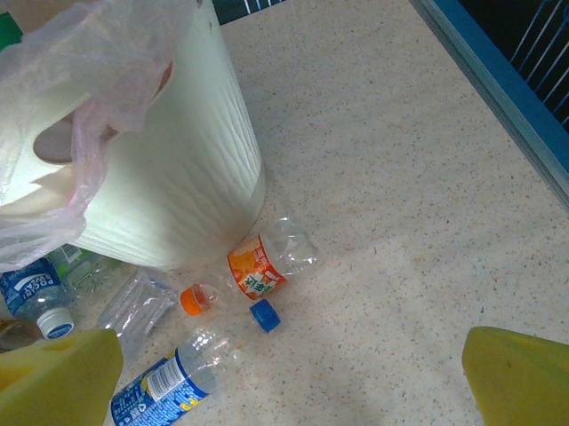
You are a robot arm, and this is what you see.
Sorting the blue-labelled bottle at [164, 382] and the orange-labelled bottle at [267, 262] by pixel row counted from the top, largest first, which ends up first in the list: the blue-labelled bottle at [164, 382] or the orange-labelled bottle at [267, 262]?
1. the orange-labelled bottle
2. the blue-labelled bottle
Answer: 2
Should a centred tool travel towards or away from the right side of the frame to grab the blue-labelled bottle at [164, 382]?
1. away from
2. towards
Answer: 1
To put the orange-labelled bottle at [267, 262] on the opposite side of the blue-labelled bottle at [164, 382] in the camera's view, should it be moved left or right?
1. right
2. left
Answer: 2
